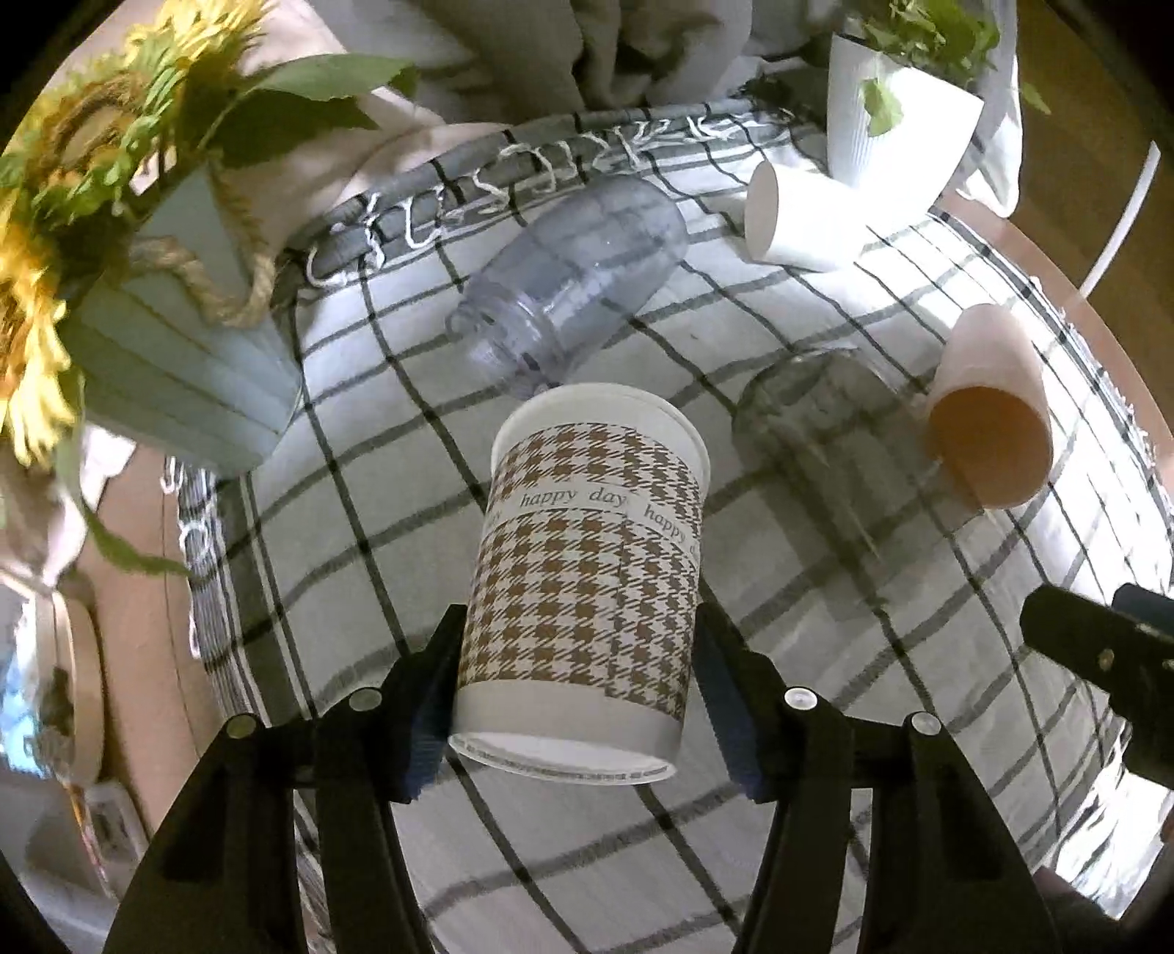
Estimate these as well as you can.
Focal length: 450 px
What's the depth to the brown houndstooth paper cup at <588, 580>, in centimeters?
9.1cm, roughly.

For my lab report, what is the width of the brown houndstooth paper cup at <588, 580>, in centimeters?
Looks like 5.3cm.

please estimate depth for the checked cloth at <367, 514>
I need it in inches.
I'd say 7.9in.

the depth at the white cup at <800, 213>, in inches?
Estimated at 7.7in.

